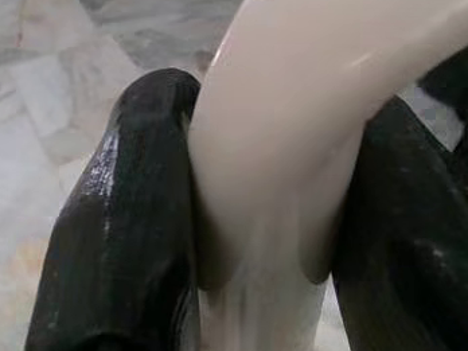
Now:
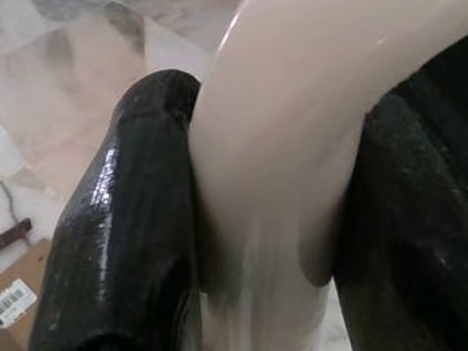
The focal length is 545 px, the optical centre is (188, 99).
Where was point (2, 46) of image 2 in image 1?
[103, 93]
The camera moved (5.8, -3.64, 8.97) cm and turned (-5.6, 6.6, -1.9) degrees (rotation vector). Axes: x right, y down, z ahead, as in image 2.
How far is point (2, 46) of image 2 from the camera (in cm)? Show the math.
In image 1: (103, 93)
Lens distortion: small
Without the rotation = (103, 93) rotated by (5.6, -6.6, 1.9) degrees = (38, 35)
Shift in x = 38 − 2 = 36 px
Pixels from centre = 38 − 188 = -150 px
Depth = (focal length × move right − pixels from centre × move ahead) ÷ shift = (545 × 5.8 − (-150) × 8.97) ÷ 36 = (3161 − (-1345.5)) ÷ 36 = 4506.5 ÷ 36 = 125.2 cm
